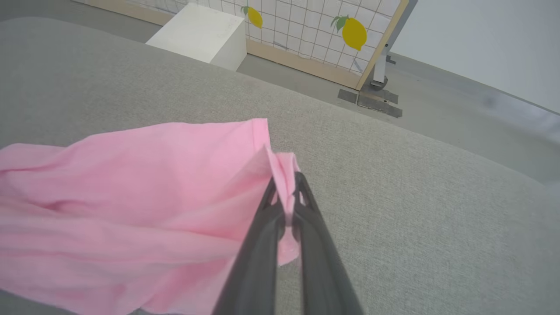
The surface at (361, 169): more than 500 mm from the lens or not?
No.
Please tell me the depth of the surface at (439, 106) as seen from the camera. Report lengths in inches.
Estimated at 34 in.
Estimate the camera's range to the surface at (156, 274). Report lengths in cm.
Approximately 18 cm.
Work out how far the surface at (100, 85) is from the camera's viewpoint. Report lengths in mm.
Maybe 291 mm.
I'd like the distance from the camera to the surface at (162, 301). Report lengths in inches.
Looks like 7 in.
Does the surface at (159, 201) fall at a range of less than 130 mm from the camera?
No.
